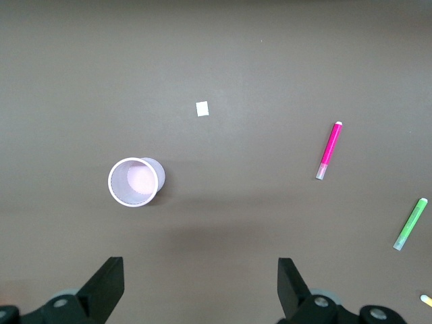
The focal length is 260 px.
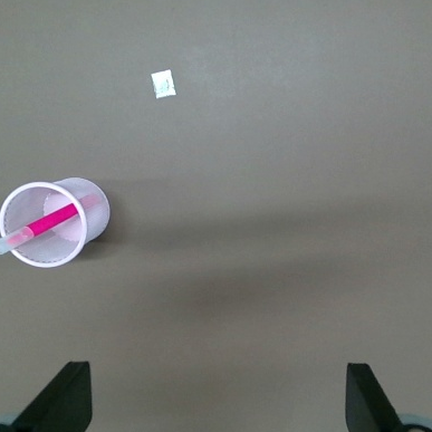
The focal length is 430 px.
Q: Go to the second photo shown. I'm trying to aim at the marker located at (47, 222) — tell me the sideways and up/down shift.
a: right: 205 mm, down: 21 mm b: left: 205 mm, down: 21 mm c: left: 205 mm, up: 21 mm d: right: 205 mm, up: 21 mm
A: c
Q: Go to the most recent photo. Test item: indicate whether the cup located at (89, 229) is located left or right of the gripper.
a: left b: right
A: a
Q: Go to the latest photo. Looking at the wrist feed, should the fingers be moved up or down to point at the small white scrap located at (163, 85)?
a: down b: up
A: b
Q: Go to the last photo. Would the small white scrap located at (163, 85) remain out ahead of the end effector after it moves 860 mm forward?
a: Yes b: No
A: b
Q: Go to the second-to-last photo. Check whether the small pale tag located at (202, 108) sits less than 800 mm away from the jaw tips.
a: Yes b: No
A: a
